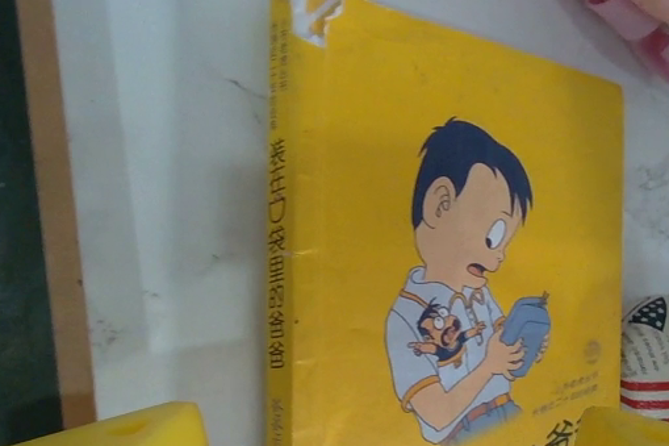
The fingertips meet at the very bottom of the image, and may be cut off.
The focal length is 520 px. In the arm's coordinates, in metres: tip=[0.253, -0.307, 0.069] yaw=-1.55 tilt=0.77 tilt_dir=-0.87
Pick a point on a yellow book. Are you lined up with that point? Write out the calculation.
Yellow book: pixel (467, 287)
Going straight down, the gripper lands at: (286, 378)
Offset right in the picture ≈ 0.061 m
Offset up in the picture ≈ 0.020 m
Picture right, in the arm's axes = (cos(yaw), sin(yaw)) = (cos(-1.55), sin(-1.55)) = (0.021, -1.000)
Picture up, in the arm's axes = (-sin(yaw), cos(yaw)) = (1.000, 0.021)
Move = offset right × picture right + offset up × picture up = 0.061 × (0.021, -1.000) + 0.020 × (1.000, 0.021) = (0.021, -0.061) m
Goal = tip + move = (0.253, -0.307) + (0.021, -0.061) = (0.274, -0.368) m
Distance to move = √(0.021² + (-0.061)²) = 0.065 m
Lined up (within 0.02 m)? 0.065 ≥ 0.02, so no
